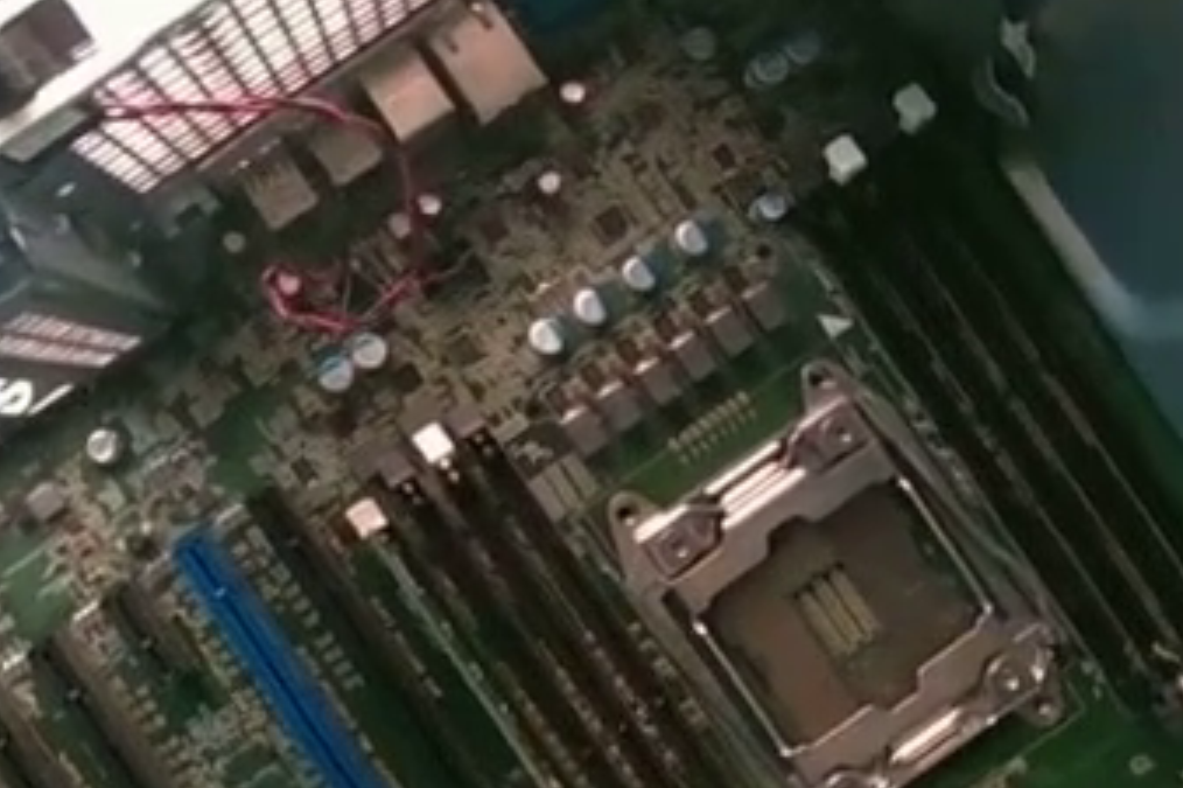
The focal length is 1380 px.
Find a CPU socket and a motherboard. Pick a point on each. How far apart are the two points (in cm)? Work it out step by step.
CPU socket: at (845, 607), depth ~ 32.7 cm
Motherboard: at (635, 485), depth ~ 32.8 cm
Offset in the image plane ~ 5.8 cm
Depth offset = 32.8 - 32.7 = 0.1 cm
Total distance = sqrt(offset in the image plane**2 + depth offset**2) = sqrt(5.8**2 + 0.1**2) = 5.8 cm
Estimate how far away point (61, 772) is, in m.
0.324
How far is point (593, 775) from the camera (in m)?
0.324
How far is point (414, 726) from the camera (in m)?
0.324
